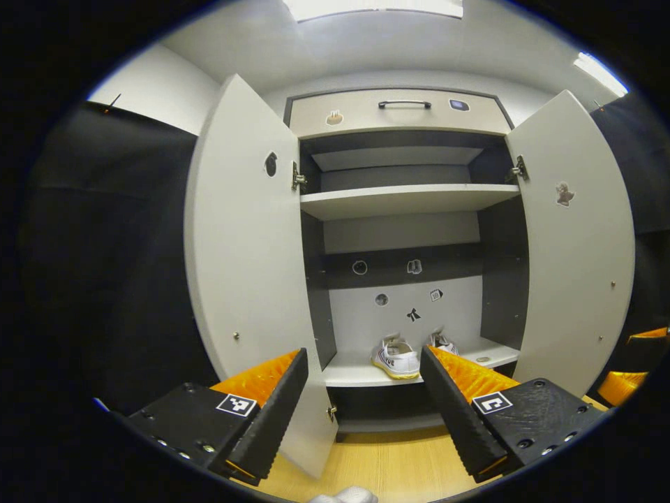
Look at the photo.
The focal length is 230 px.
> Am I right that the handle near (404, 105) is closer to the camera than the point at (544, 153), or not?
no
> Am I right that the point at (496, 395) is closer to the camera than the point at (559, 214), or not?
yes
> Am I right that the point at (441, 200) is closer to the camera than the point at (436, 270), or not?
yes
> Am I right that the point at (490, 298) is closer to the camera than the point at (254, 336), or not?
no
> Distance of the point at (496, 395) relative to the handle near (404, 105) in centimetres? Number only.
53
> Distance from the point at (490, 298) to the point at (436, 270) in centimetres? Number only.
20
> What's the spatial distance between the point at (544, 153) and the point at (254, 336) in centimetres? Number only.
54
